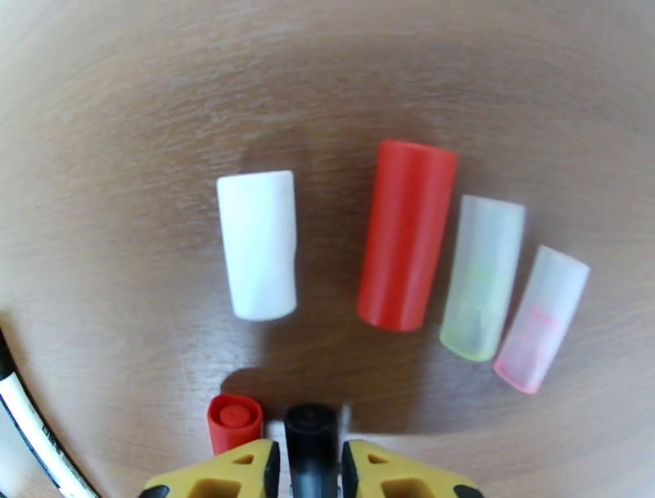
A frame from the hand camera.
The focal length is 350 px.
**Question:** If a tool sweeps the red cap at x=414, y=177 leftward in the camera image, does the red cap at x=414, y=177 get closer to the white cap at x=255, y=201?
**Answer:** yes

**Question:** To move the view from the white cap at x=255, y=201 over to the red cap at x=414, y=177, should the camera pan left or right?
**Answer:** right

